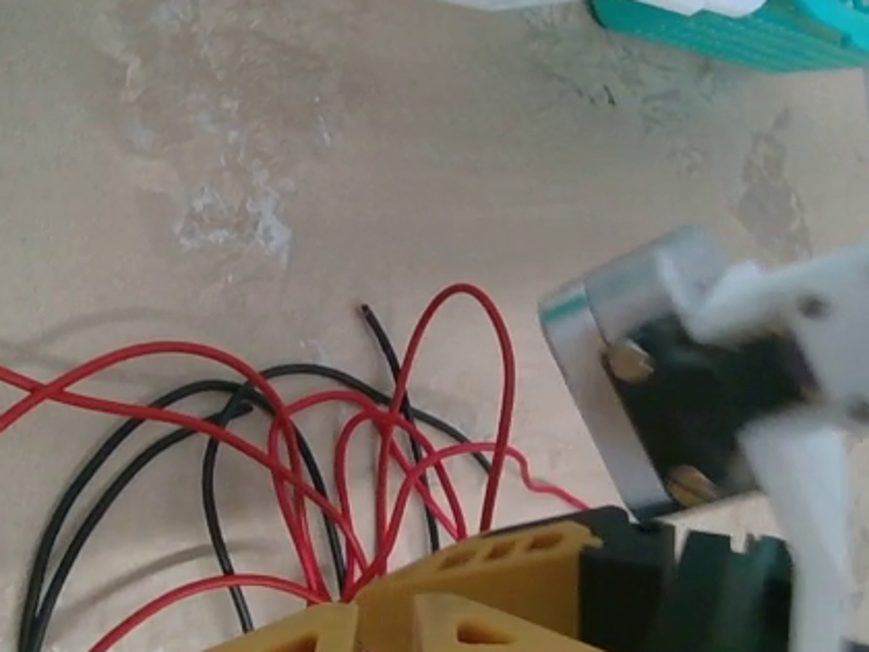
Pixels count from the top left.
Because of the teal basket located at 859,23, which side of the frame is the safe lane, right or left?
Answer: left
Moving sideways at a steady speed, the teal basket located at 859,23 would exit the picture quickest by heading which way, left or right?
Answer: right
